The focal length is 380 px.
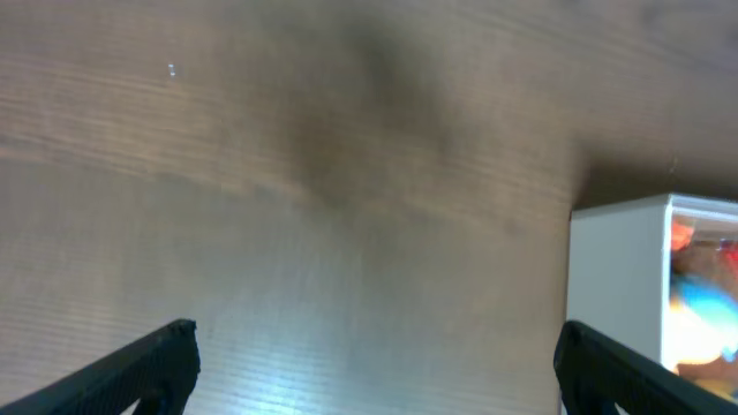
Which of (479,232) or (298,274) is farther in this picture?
(479,232)

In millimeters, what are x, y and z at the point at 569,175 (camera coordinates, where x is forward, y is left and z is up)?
(349, -185, 31)

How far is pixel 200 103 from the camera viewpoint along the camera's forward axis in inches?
12.46

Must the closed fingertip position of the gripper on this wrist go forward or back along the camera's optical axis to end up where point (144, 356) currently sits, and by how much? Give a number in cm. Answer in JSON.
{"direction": "back", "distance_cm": 1.8}

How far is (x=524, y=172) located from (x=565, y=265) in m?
0.092

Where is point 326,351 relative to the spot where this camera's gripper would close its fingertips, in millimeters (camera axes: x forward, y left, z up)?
(207, 35, -81)

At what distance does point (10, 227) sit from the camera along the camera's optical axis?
286 millimetres

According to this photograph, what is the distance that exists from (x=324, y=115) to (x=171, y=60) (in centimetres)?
13.9

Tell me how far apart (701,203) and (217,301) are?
13.94 inches

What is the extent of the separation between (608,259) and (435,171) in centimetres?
15.2

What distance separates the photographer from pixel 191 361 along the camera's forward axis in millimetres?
95

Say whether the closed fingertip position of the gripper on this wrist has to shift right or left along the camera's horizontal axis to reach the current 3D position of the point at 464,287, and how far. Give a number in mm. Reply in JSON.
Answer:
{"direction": "right", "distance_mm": 81}

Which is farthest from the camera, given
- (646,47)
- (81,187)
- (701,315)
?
(646,47)

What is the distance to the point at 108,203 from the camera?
0.297 m

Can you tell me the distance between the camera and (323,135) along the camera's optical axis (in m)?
0.326

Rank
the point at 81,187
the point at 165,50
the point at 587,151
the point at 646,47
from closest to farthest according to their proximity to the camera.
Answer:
the point at 81,187
the point at 165,50
the point at 587,151
the point at 646,47

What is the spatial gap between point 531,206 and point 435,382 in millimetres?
175

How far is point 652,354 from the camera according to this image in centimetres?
23.3

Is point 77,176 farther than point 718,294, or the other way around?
point 77,176

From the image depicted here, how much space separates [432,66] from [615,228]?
8.11 inches

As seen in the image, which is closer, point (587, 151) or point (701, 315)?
point (701, 315)

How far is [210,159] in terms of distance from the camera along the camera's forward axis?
31.1 centimetres

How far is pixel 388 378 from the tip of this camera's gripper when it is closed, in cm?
23.5

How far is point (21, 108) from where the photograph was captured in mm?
299

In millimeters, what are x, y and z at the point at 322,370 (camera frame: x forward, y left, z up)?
(300, 40, -130)

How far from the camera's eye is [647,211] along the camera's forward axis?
253 millimetres

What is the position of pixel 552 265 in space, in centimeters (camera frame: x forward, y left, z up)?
(33.6, -16.3, -5.1)
